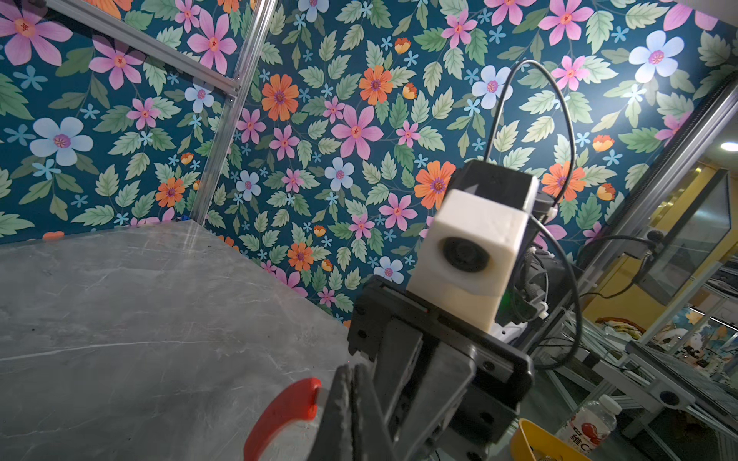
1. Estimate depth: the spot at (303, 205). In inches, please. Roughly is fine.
31in
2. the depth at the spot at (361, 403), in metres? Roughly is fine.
0.07m
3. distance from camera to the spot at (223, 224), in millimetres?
860mm
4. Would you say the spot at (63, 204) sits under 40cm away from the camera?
no
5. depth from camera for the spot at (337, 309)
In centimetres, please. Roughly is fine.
81cm
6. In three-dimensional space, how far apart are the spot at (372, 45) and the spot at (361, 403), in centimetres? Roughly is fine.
76cm
